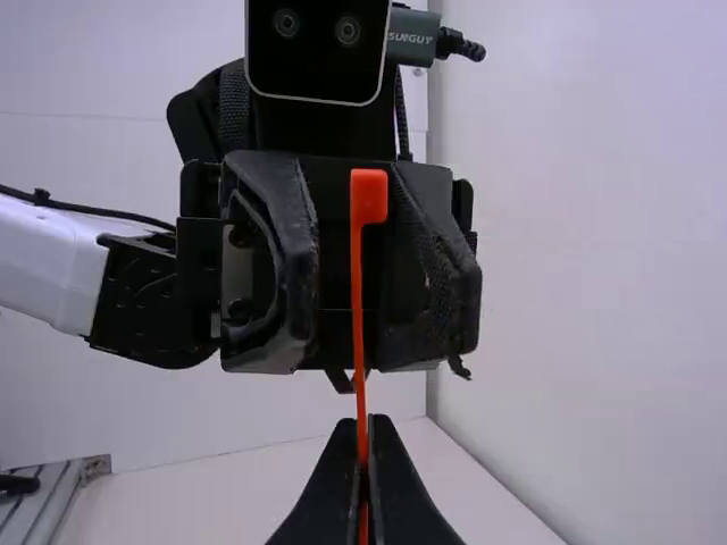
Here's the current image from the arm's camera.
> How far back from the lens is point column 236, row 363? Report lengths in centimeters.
13.0 centimeters
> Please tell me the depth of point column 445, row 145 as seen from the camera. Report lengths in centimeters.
88.5 centimeters
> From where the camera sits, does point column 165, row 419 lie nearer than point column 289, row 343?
nope
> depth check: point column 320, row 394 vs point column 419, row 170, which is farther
point column 320, row 394
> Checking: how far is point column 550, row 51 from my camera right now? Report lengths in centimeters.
61.6 centimeters
